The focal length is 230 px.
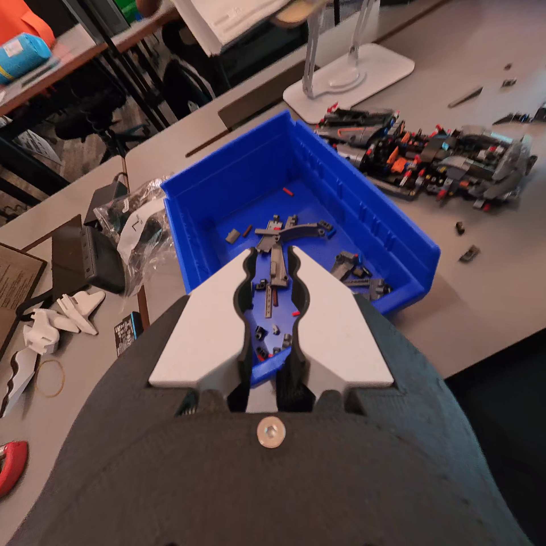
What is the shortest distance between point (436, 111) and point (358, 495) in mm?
518

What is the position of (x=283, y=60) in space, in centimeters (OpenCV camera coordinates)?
(2.8, -55.0, 59.4)

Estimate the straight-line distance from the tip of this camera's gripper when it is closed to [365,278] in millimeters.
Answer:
180

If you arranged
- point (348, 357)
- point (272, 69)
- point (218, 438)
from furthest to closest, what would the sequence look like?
point (272, 69)
point (348, 357)
point (218, 438)

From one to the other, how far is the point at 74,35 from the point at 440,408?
2.38 meters

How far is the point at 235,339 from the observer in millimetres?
75

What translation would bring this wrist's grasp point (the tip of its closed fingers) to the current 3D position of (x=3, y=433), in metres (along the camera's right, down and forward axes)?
(-0.404, 0.255, 0.191)

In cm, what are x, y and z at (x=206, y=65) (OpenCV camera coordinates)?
(-34.2, -106.0, 116.9)

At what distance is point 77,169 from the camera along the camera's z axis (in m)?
2.44

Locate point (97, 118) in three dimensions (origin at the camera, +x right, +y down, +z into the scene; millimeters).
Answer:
(-1288, -1129, 1677)

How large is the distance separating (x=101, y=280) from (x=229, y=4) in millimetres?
404

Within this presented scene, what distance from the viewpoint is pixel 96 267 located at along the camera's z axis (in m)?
0.35

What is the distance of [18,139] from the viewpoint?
69.93 inches

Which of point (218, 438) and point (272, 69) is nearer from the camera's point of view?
point (218, 438)

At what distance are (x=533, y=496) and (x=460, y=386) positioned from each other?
112 millimetres

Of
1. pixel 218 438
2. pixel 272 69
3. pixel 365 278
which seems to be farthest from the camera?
pixel 272 69

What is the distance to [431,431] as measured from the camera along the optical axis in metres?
0.05

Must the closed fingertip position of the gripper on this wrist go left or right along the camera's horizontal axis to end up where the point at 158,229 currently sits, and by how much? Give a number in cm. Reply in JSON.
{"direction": "left", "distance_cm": 19.9}

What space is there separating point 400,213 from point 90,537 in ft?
0.77

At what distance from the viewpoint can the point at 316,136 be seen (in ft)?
0.91

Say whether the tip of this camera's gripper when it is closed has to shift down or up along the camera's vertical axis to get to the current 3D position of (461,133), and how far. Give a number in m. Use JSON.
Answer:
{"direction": "up", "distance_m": 0.162}

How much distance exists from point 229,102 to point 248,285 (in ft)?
2.15

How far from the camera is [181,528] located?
0.04 metres

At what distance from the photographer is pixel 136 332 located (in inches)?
13.09

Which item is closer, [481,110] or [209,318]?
[209,318]

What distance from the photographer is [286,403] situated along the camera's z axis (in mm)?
239

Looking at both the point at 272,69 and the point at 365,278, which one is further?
the point at 272,69
